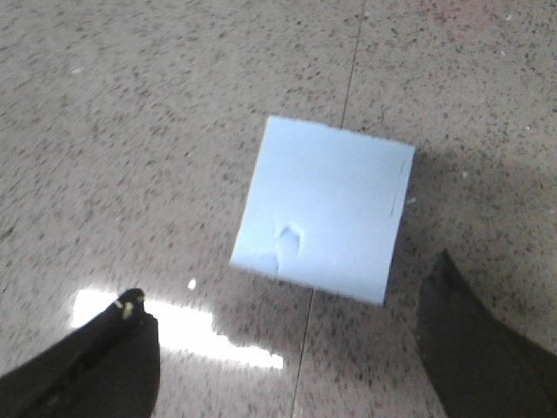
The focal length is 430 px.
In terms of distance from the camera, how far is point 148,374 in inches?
4.31

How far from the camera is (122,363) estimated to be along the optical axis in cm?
9.5

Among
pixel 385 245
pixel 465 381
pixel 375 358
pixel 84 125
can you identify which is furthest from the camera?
pixel 84 125

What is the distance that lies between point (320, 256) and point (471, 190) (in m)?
0.106

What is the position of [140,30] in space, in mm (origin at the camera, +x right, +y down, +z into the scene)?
(-77, -96, 246)

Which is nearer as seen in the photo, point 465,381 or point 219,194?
point 465,381

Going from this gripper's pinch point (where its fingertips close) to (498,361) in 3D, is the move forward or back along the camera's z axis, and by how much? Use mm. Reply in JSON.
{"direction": "back", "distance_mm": 39}

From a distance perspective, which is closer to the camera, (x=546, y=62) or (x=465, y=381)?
(x=465, y=381)

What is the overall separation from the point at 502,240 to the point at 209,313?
0.152 m

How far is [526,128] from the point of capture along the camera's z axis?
0.225 m

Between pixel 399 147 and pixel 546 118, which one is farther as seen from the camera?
pixel 546 118

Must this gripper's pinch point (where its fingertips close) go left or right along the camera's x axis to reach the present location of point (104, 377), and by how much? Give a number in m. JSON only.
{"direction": "left", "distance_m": 0.037}

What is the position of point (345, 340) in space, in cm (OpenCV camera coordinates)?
(3.4, 7.0, 21.4)

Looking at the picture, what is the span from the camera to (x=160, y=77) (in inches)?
9.47

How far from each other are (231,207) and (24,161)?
116 mm

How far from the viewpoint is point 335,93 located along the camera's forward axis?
234mm

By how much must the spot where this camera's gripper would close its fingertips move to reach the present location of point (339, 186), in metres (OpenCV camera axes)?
(0.022, -0.037, 0.050)

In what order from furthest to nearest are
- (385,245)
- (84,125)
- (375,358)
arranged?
(84,125) → (375,358) → (385,245)

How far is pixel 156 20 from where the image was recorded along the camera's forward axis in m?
0.247

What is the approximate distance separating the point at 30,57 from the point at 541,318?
305mm

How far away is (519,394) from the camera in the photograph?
70 millimetres

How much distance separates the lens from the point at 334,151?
0.169m

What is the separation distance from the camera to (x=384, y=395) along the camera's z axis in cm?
20.9

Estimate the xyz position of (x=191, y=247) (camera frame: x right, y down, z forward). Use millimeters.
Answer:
(-45, 26, 225)

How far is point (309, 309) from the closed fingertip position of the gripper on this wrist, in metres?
0.104

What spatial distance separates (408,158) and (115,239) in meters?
0.154

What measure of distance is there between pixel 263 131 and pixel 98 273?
0.114m
